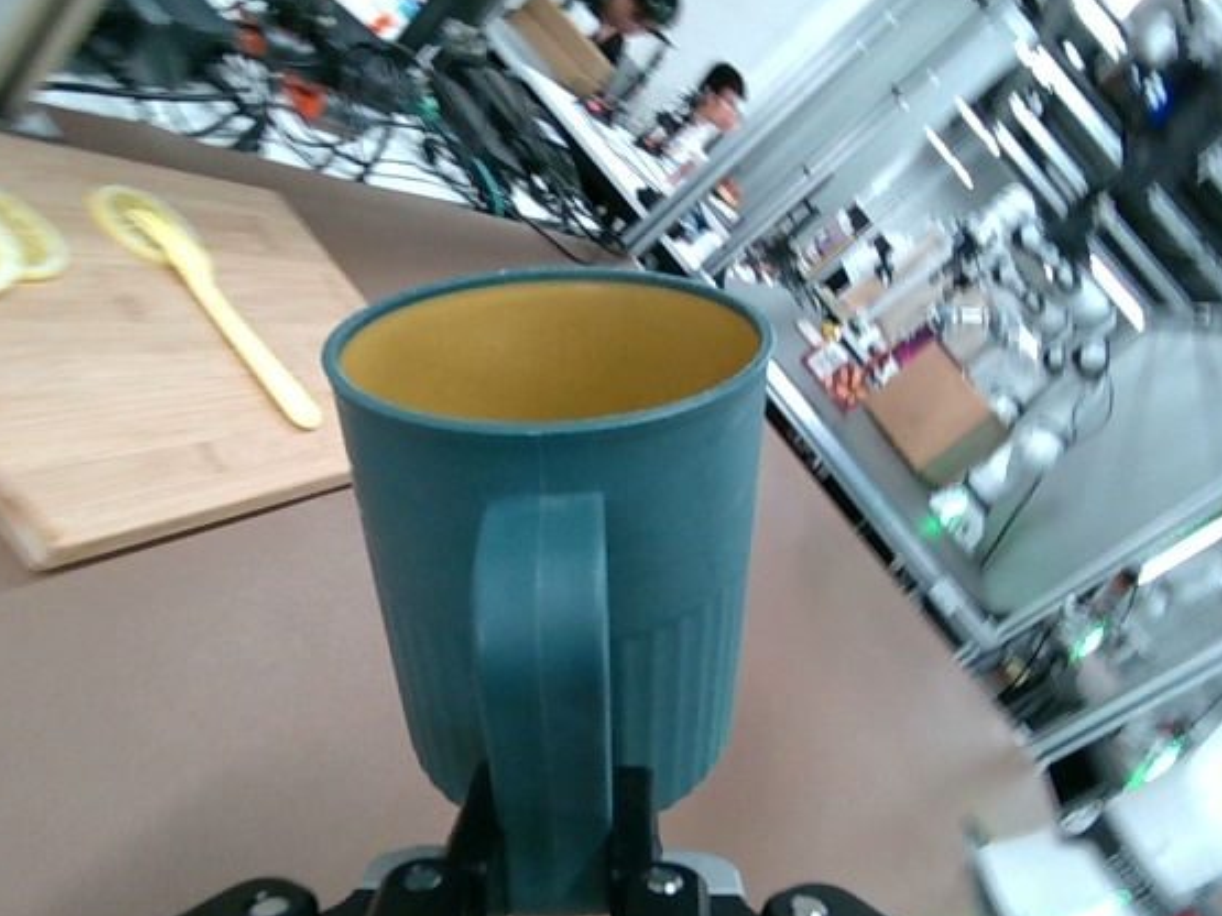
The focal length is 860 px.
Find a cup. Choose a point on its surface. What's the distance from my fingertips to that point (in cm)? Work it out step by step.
Where the fingertips would meet: pixel (563, 814), depth ~ 16.4 cm
Cup: pixel (553, 426), depth ~ 12.5 cm
Ahead = object depth - fingertip depth = 12.5 - 16.4 = -3.9 cm
Right of the fingertips ~ 0.1 cm
Down from the fingertips ~ -7.2 cm
Total distance = sqrt(ahead**2 + right**2 + down**2) = sqrt((-3.9)**2 + 0.1**2 + (-7.2)**2) = 8.2 cm
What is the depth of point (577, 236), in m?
1.336
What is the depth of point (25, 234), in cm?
39.5
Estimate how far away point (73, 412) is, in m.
0.357
